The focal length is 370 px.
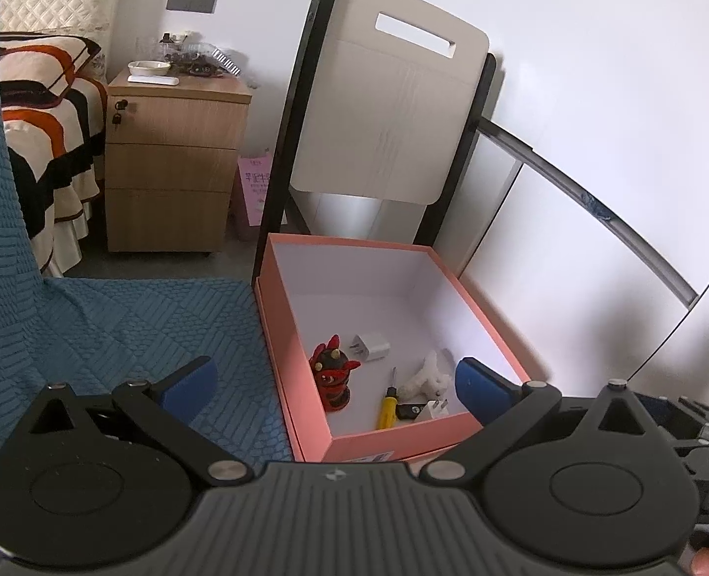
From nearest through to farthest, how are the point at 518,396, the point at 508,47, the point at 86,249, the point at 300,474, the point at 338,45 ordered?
the point at 300,474 < the point at 518,396 < the point at 338,45 < the point at 508,47 < the point at 86,249

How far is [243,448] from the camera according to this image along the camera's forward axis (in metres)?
0.399

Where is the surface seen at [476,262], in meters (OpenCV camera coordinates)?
(0.227, -0.046, 0.665)

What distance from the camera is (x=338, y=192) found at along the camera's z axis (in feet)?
1.931

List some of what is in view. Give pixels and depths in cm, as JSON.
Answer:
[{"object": "pink bag", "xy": [254, 189], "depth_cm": 135.0}, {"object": "wooden cabinet", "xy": [171, 161], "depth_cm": 93.5}, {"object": "yellow-handled screwdriver", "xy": [387, 403], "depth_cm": 50.3}]

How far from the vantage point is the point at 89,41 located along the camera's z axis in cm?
74.1

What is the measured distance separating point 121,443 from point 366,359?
0.514 m

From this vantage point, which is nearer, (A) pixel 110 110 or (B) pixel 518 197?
(B) pixel 518 197

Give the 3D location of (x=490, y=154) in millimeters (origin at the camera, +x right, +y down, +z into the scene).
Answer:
(247, -239, 607)

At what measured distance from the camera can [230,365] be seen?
1.592ft

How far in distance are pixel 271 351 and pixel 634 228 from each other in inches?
21.41

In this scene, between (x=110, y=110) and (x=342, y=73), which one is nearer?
(x=342, y=73)

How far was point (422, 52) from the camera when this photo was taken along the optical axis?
1.600ft

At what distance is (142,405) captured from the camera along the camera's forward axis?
0.076 m

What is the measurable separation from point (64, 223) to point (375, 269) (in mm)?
723

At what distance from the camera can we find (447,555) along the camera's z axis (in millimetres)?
41

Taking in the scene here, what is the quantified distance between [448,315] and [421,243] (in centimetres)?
18.0

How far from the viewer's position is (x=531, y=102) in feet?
1.755
